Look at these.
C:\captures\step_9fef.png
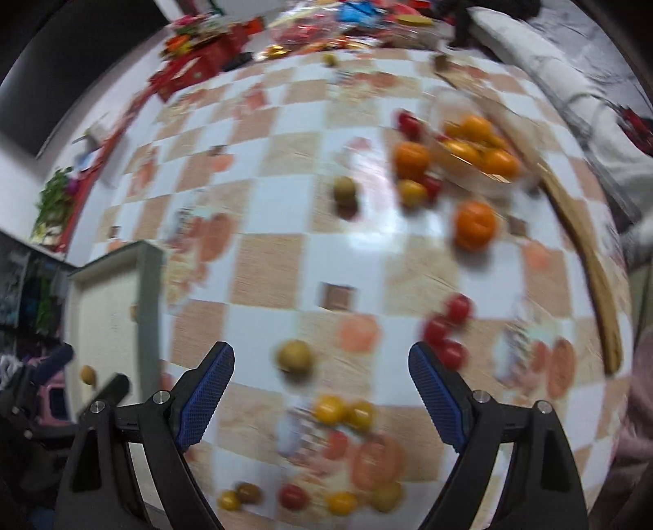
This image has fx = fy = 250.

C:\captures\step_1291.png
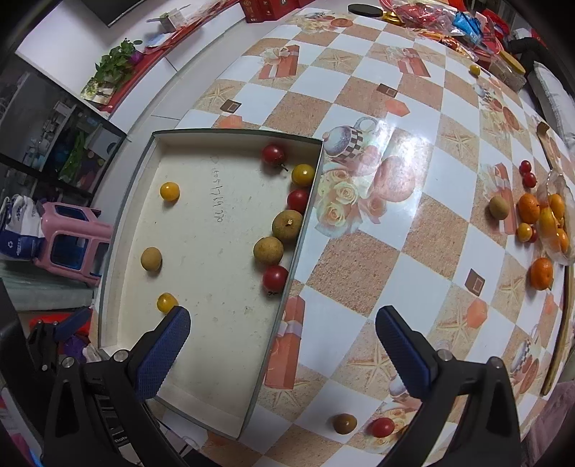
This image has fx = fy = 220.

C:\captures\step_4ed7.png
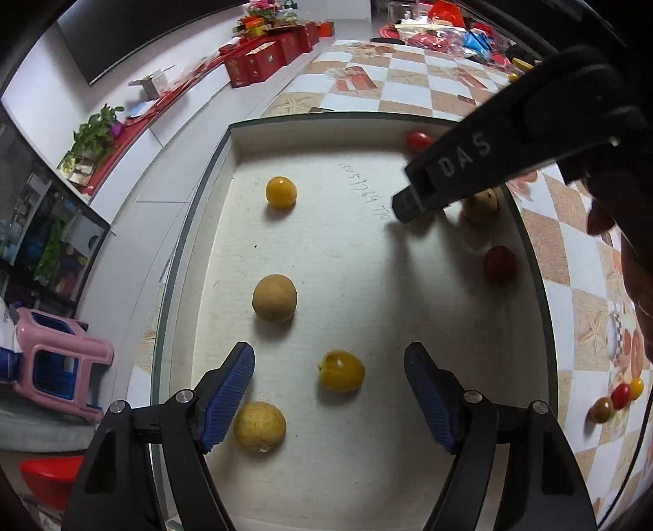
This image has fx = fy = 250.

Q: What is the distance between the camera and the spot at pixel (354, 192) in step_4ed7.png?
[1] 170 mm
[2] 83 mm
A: 1
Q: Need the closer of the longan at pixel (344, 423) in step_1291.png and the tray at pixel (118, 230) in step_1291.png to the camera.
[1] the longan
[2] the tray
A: 1
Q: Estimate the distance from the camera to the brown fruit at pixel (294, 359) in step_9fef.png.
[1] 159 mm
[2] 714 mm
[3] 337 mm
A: 1
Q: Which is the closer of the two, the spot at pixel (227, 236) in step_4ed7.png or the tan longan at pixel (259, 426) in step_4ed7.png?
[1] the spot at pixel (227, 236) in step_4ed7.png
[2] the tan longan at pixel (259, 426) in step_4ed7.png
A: 2
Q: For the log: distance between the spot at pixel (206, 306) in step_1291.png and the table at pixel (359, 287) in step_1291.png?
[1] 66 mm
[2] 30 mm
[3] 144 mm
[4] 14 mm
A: 3
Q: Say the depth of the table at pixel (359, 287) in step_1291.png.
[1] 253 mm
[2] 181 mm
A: 2
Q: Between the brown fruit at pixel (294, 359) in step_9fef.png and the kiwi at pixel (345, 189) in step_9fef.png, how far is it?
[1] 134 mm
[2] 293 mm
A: 1
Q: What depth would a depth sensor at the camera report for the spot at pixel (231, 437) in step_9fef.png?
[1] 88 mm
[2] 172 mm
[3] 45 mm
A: 2
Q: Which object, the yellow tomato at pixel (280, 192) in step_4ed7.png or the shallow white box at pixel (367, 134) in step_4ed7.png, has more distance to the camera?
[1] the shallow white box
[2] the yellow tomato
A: 1
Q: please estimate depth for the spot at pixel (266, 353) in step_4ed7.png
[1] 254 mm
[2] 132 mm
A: 2
